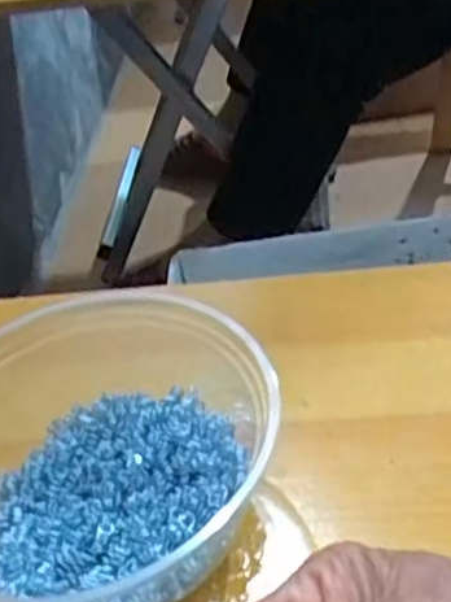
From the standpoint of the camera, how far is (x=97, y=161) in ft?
5.446

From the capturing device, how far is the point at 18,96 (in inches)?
52.23

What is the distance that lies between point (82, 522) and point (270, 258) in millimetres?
549

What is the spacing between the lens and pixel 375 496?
307 millimetres

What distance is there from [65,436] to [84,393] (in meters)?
0.054

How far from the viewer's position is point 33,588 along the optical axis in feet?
0.916

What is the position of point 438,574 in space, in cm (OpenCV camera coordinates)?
(5.2, 6.6, 18.7)

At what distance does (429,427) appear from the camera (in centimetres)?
33.1

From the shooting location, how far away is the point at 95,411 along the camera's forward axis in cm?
33.5

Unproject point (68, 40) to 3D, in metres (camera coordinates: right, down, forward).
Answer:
(-0.298, -0.496, 1.590)

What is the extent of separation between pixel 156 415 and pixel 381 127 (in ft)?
4.155

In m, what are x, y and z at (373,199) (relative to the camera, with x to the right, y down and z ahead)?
(0.267, -0.181, 1.419)

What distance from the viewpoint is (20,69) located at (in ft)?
4.468

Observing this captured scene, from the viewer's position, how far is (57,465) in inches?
12.67

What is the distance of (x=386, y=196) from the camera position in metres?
1.425

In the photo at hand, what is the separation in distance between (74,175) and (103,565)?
137.3 cm

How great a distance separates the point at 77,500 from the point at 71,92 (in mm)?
1397
